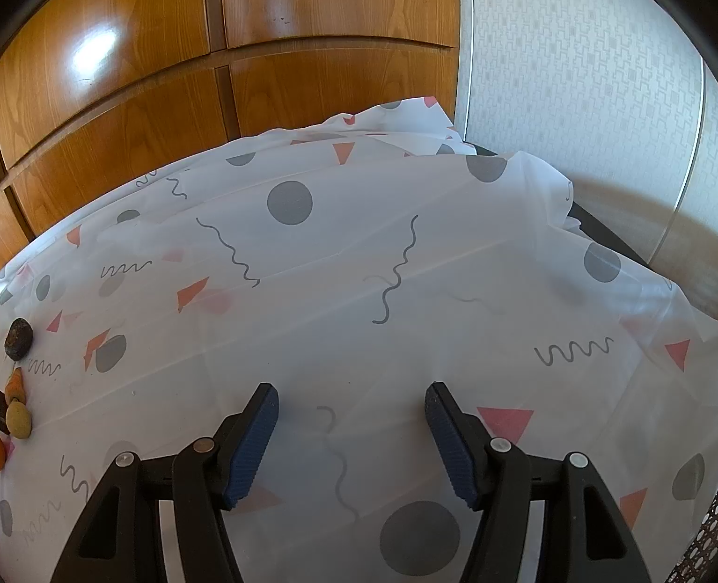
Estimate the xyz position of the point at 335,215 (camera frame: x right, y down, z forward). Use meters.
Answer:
(-0.015, -0.050, 0.185)

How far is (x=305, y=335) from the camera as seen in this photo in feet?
0.466

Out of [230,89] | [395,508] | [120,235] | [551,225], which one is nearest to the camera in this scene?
[395,508]

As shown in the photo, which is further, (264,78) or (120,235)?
(264,78)

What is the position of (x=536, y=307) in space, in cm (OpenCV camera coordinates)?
(10.9, 0.8, 15.3)

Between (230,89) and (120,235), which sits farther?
(230,89)

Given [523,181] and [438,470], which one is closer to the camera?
[438,470]

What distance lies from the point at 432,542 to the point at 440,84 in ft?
1.890

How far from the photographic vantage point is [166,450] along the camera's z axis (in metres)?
0.095

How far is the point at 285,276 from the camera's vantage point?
0.173 metres

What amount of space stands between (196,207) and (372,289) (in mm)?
148

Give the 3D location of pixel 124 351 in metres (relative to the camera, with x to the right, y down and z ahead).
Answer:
(-0.146, 0.035, 0.132)

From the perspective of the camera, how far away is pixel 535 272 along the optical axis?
17.4cm

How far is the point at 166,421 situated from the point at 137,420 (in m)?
0.020

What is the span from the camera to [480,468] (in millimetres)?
63

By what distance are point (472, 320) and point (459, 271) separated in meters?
0.037

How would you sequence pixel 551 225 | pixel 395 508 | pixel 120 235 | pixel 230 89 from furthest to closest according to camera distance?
pixel 230 89 > pixel 120 235 > pixel 551 225 > pixel 395 508

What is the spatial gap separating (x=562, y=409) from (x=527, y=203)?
0.137m

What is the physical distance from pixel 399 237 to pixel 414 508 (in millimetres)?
155

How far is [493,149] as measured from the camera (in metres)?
0.418

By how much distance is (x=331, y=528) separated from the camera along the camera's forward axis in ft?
0.257

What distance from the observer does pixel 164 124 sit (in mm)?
271

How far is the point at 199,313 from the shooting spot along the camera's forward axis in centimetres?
15.4
